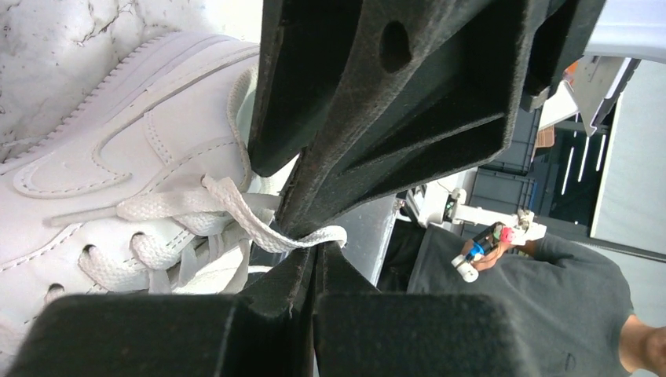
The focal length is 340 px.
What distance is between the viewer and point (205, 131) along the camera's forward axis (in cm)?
12.3

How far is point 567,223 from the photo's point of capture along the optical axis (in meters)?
2.592

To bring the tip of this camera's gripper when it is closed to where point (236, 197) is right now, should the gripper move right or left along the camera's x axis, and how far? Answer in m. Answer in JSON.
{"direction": "left", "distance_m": 0.023}

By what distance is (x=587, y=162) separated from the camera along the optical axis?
2637 mm

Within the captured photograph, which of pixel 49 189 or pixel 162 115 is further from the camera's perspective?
pixel 162 115

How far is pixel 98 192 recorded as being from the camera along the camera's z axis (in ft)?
0.350

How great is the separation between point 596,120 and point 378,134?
2.368 ft

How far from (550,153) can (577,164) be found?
0.678 ft

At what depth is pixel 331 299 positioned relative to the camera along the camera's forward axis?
1.35 inches

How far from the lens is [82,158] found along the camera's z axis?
115 millimetres

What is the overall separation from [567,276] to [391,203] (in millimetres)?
546

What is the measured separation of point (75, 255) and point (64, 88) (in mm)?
106

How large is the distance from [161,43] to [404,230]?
999mm

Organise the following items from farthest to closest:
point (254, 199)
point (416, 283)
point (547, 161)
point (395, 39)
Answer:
point (547, 161) → point (416, 283) → point (254, 199) → point (395, 39)

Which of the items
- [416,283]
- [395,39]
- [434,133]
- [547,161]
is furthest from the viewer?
[547,161]

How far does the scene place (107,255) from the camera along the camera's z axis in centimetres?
10.2

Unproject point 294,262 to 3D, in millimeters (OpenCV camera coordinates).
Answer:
(-12, 21, 102)

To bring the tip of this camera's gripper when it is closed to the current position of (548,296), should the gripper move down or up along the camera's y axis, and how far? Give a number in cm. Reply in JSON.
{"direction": "down", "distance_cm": 25.6}

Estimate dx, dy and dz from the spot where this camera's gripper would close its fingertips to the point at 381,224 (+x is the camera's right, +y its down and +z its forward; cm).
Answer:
(10.8, 5.3, 61.7)

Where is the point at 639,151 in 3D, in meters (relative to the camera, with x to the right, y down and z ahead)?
(2.239, -0.299, 2.483)

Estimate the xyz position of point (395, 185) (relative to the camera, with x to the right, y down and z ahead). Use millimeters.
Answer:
(20, -2, 116)

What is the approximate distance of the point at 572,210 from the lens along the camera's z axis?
265.5cm

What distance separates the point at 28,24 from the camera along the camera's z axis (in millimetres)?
144

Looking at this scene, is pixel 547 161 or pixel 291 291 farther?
pixel 547 161

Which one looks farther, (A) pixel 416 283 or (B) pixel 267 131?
(A) pixel 416 283

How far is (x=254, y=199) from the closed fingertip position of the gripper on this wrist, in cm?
4.3
